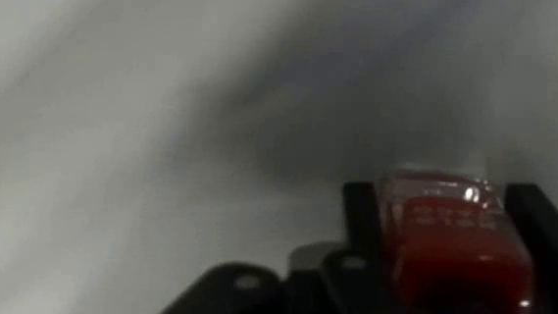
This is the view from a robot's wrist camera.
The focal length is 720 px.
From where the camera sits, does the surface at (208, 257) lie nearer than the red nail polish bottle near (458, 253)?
no
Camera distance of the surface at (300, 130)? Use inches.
~6.6 inches
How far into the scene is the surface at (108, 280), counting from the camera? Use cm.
~18.7 centimeters
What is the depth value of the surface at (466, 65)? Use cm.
~16.1 centimeters
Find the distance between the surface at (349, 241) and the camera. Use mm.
~139 millimeters
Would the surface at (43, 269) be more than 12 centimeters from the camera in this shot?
yes
